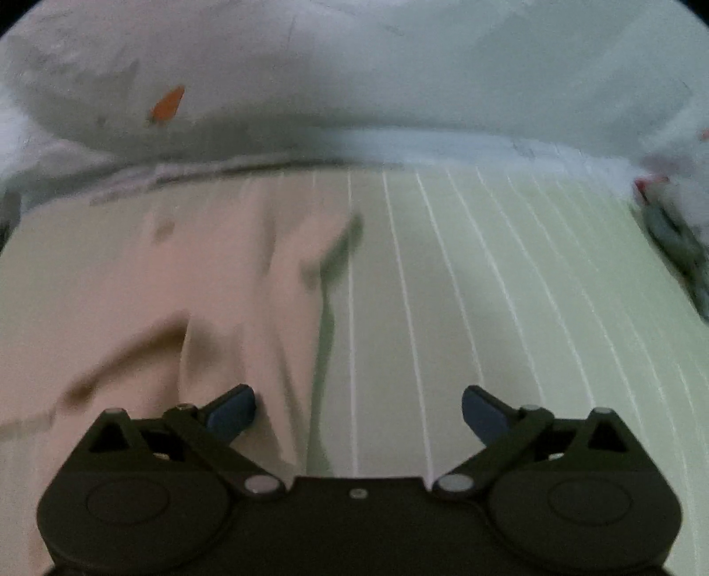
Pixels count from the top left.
### Can you tell how far point column 495, row 305 is from the camera?
21.5 cm

### How far does the camera sit from point column 543, row 314?
20.9 cm

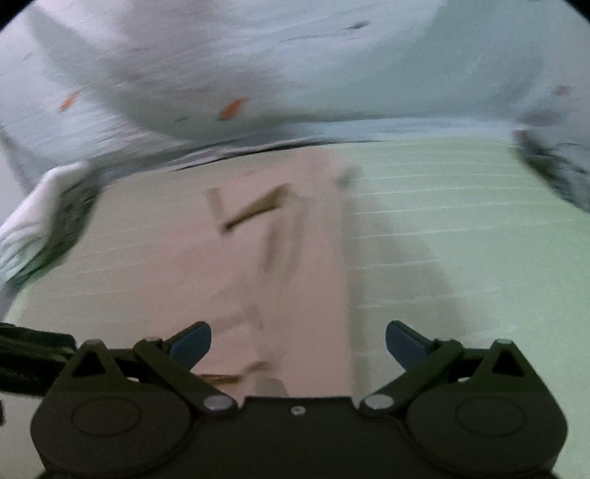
### Can you tell how far point column 148, row 132 is from the camera?
50.5 cm

### How far does the camera sit from point column 70, row 179?
45.6 cm

